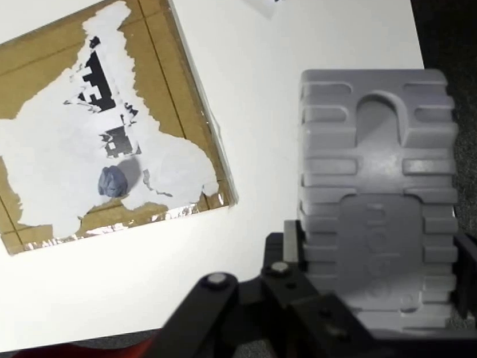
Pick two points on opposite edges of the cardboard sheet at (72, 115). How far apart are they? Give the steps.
Physical size: about 20.8 cm
Edge pixels: (42, 27), (112, 231)
Size in pixels = sqrt((112 - 42)^2 + (231 - 27)^2) = 216 px
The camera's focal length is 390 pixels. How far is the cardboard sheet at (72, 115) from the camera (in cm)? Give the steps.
Distance from the camera = focal length * physical size / size in pixels = 390 * 20.8 / 216 = 37.6 cm
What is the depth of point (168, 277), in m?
0.426
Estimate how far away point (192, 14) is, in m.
0.341
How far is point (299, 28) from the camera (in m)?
0.327
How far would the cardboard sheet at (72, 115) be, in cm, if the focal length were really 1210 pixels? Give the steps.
Distance from the camera = focal length * physical size / size in pixels = 1210 * 20.8 / 216 = 116.5 cm
